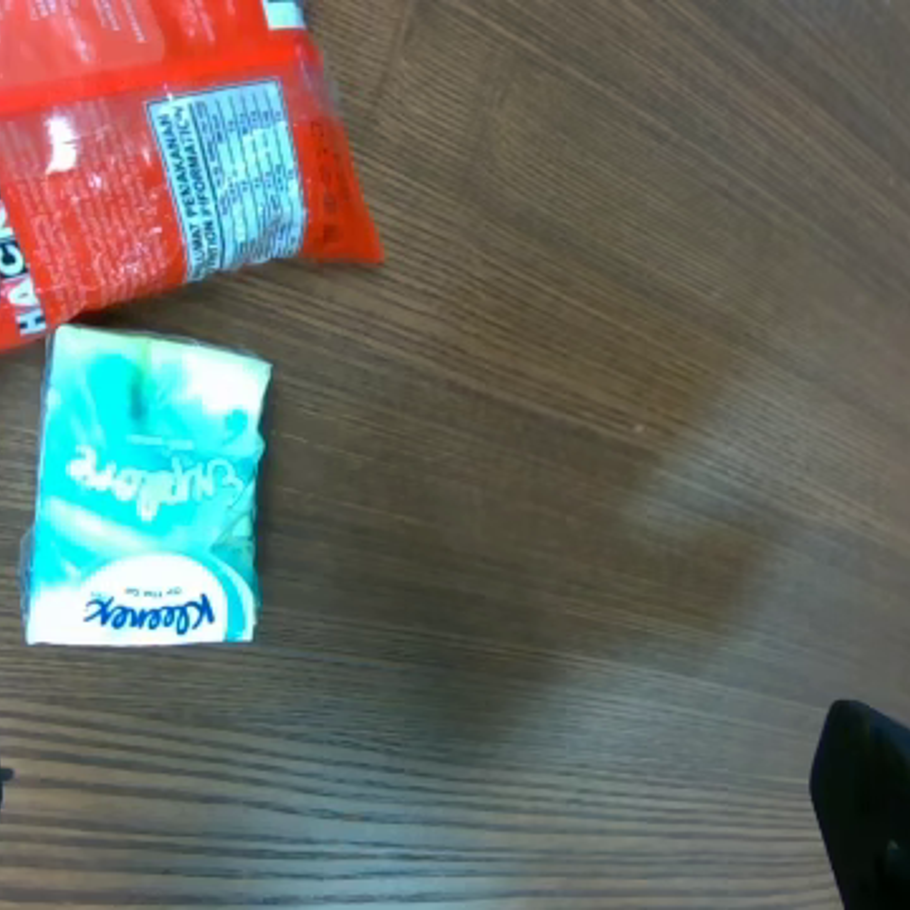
(1) Quick one, camera's view: which side of the packet at [137, 577] is farther from the gripper, right or left?
Solution: left
(2) If the packet at [137, 577] is the target, is a rightward correction in the camera view the wrong move?
Solution: yes
